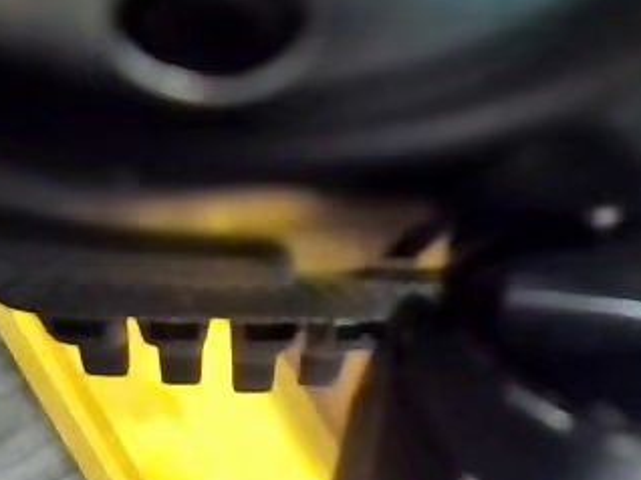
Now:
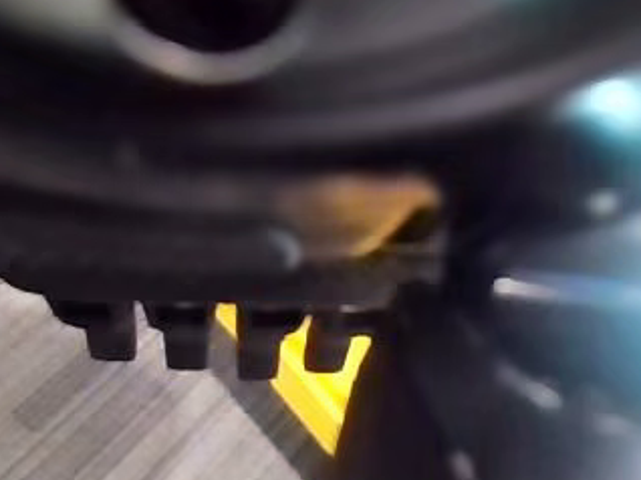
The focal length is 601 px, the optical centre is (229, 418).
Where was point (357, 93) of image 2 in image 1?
moved
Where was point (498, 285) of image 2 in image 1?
moved
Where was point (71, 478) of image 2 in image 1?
out of view
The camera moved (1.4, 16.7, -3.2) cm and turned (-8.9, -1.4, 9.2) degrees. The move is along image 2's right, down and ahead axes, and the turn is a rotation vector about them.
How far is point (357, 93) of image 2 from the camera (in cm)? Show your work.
Same point in image 1: it moved, so can't triangulate
Estimated depth ~ 5.0 cm
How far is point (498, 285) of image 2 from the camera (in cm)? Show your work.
Same point in image 1: it moved, so can't triangulate
Estimated depth ~ 5.8 cm
